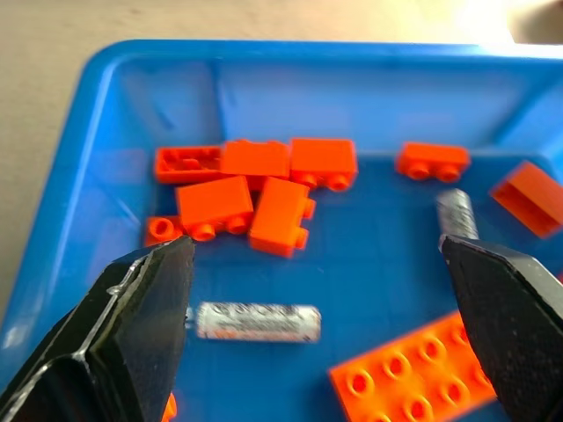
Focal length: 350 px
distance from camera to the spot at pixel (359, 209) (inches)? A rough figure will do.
About 7 in from the camera.
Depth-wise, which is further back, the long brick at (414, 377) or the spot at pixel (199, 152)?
The farther one is the spot at pixel (199, 152).
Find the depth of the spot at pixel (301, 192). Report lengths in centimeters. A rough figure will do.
Approximately 15 cm.
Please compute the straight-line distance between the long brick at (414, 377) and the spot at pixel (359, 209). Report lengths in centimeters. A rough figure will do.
That's roughly 8 cm.
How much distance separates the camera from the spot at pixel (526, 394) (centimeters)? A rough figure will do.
6 cm, roughly.
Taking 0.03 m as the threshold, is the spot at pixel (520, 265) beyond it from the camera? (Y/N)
Y
